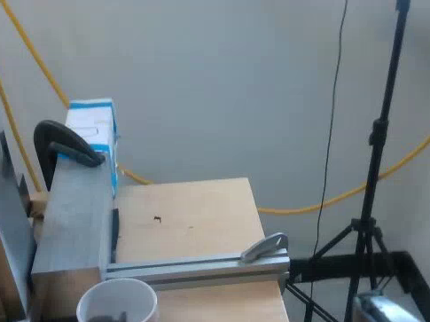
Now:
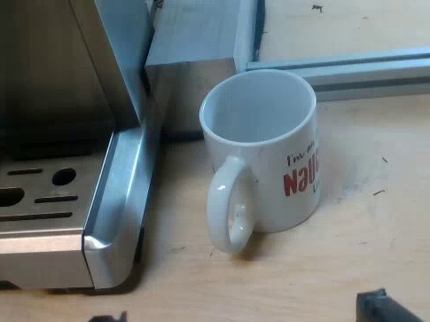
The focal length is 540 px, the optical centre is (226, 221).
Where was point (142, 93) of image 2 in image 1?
[28, 293]
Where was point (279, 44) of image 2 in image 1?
[130, 247]
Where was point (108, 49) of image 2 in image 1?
[8, 267]
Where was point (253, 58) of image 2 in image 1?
[111, 259]
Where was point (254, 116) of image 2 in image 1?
[115, 308]
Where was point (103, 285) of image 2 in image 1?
out of view
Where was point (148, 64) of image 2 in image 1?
[34, 272]
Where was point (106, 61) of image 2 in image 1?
[5, 275]
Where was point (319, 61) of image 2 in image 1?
[159, 263]
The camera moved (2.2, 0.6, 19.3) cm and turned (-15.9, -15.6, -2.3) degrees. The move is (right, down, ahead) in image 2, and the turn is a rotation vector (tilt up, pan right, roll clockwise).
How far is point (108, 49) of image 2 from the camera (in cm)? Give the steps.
Match in image 1: (8, 267)
Lens distortion: small
With the camera's turn undone = (8, 267) rotated by (15.9, 15.6, 2.3) degrees = (166, 111)
Disparity in y = 111 - 49 = 62 px
Pixels from centre = 111 - 221 = -110 px
Depth = (focal length * move down - pixels from centre * move ahead) / disparity = (540 * 0.6 - (-110) * 19.3) / 62 = (324 - (-2123)) / 62 = 2447 / 62 = 39.5 cm
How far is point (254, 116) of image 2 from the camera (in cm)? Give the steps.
Match in image 1: (115, 308)
Lens distortion: small
With the camera's turn undone = (115, 308) rotated by (15.9, 15.6, 2.3) degrees = (264, 155)
Disparity in y = 155 - 116 = 39 px
Pixels from centre = 155 - 221 = -66 px
Depth = (focal length * move down - pixels from centre * move ahead) / disparity = (540 * 0.6 - (-66) * 19.3) / 39 = (324 - (-1273.8)) / 39 = 1597.8 / 39 = 41.0 cm
